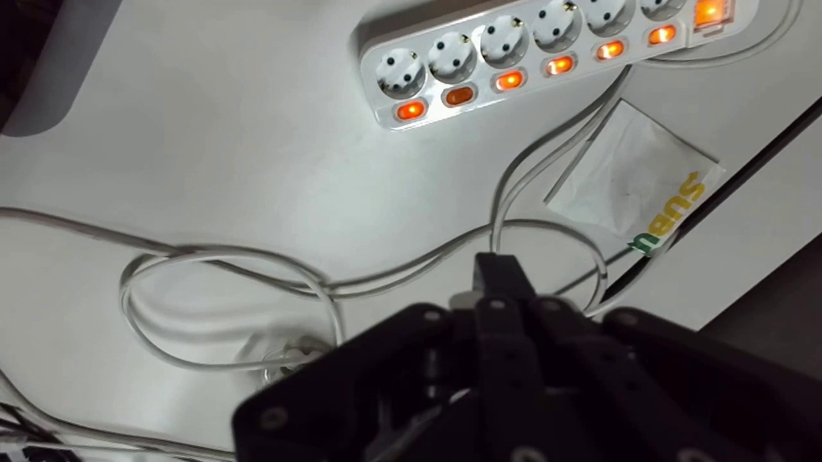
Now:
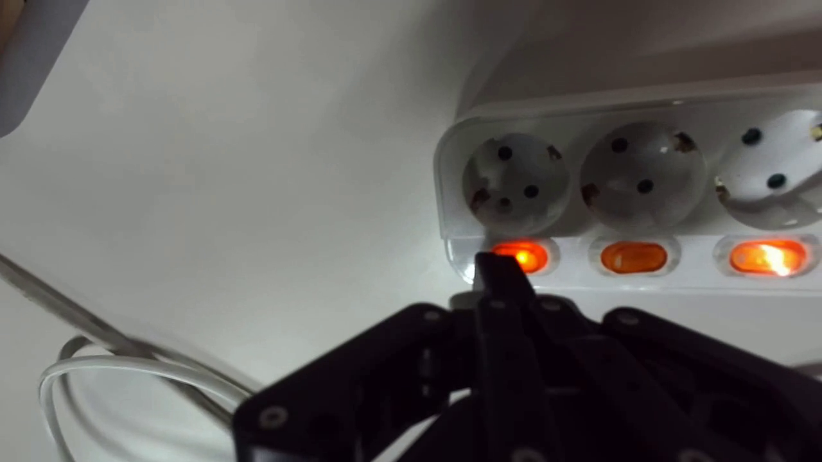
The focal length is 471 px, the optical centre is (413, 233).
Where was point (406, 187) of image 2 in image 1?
[340, 93]
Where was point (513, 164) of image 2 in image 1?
[395, 66]
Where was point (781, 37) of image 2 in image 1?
out of view
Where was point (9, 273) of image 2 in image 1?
[71, 227]
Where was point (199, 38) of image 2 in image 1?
[195, 32]
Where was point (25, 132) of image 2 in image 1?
[70, 120]
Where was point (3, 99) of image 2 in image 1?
[49, 101]
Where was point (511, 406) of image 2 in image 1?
on the gripper
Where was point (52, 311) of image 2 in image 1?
[117, 243]
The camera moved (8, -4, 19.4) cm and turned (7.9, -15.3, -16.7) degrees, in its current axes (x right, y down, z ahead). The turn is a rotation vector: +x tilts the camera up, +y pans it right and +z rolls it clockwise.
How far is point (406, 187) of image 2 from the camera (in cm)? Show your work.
In image 1: (340, 93)
Lens distortion: small
Without the rotation = (340, 93) rotated by (-7.9, 15.3, 16.7) degrees = (498, 164)
Disparity in x = 498 - 406 = 92 px
Pixels from centre = 498 - 413 = 85 px
Depth = (focal length · move right - pixels from centre · move ahead) / disparity = (471 · 8 - 85 · 19.4) / 92 = (3768 - 1649) / 92 = 2119 / 92 = 23.0 cm
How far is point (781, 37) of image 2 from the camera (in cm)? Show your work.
In image 1: out of view, so can't triangulate
Estimated depth ≈ 17.2 cm
